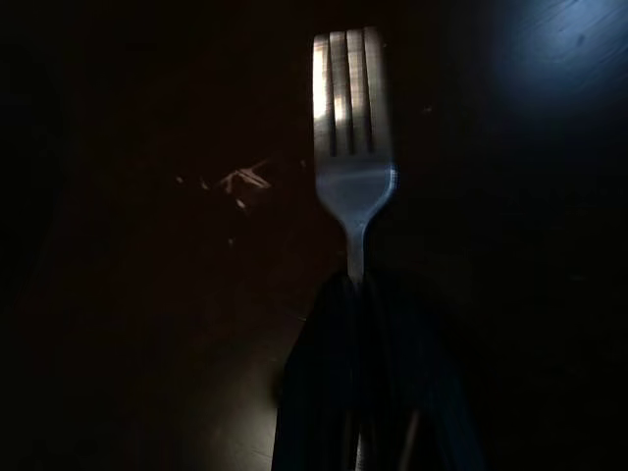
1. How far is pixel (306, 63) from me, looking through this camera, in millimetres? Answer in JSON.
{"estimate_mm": 122}
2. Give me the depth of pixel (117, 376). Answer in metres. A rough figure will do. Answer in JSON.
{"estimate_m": 0.12}
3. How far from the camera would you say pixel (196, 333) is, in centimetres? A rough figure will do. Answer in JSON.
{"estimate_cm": 11}
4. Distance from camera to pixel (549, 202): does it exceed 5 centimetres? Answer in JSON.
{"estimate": true}
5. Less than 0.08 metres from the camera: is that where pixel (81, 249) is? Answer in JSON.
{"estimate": false}
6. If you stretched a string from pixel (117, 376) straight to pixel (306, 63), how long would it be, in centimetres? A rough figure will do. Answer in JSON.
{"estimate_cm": 11}
